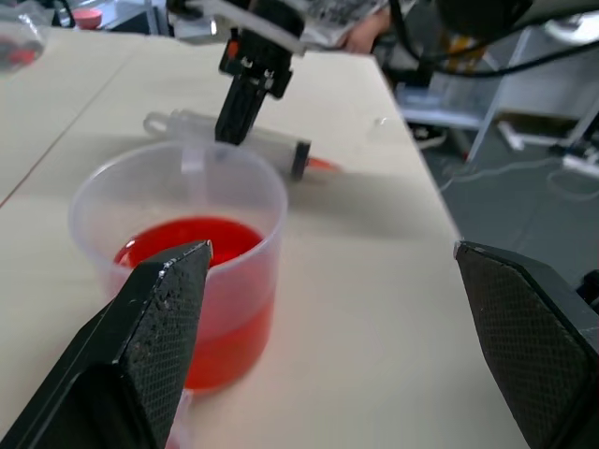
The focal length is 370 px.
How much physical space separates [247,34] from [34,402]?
0.279 meters

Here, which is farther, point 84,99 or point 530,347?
point 84,99

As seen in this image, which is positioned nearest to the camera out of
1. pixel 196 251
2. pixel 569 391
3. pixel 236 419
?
pixel 569 391

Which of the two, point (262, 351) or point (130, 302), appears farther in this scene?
point (262, 351)

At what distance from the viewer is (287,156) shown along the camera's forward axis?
13.24 inches

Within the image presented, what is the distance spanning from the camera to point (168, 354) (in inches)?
2.79

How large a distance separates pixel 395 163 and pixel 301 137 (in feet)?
0.353

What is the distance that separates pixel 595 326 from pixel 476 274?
30mm

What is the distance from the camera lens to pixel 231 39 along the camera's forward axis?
0.929ft

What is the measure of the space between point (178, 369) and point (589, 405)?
7.2 cm

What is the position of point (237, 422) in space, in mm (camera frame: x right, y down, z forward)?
(-32, 105, 195)

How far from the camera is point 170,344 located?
0.072 meters

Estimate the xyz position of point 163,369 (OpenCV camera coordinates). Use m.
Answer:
(-0.025, 0.027, 0.068)

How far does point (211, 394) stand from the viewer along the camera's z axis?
0.204 metres

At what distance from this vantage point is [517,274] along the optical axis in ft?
0.243

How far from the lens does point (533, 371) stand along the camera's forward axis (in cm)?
6.8

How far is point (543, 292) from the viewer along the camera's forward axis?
68 millimetres

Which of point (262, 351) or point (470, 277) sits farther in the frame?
point (262, 351)

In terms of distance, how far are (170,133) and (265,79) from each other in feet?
0.443

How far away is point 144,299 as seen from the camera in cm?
6.5

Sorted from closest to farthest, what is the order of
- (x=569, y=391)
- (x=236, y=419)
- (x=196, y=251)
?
(x=569, y=391) → (x=196, y=251) → (x=236, y=419)

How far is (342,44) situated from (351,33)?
0.042 meters

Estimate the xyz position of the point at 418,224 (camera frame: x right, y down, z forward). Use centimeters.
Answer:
(10.8, -0.1, 33.1)
